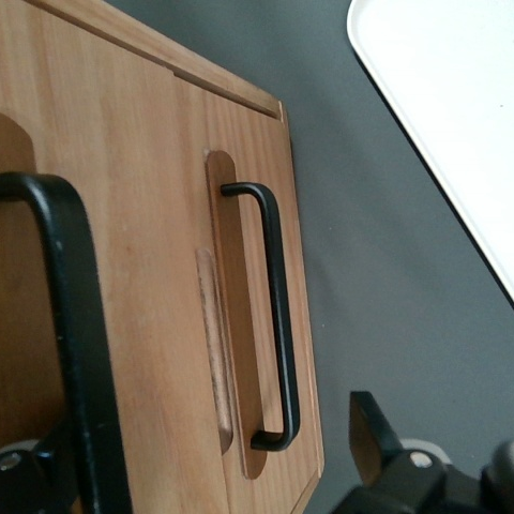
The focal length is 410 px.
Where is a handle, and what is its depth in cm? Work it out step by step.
Location: (55, 202)
Edge pixels: (21, 173), (129, 491)
Size in the image = sqrt((129 - 21)^2 + (491 - 173)^2) = 336 px
Real size ≈ 9.8 cm
Depth = focal length * real size / size in the image = 410 * 9.8 / 336 = 12.0 cm
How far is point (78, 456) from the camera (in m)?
0.111
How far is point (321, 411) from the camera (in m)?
0.389
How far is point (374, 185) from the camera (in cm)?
34.0
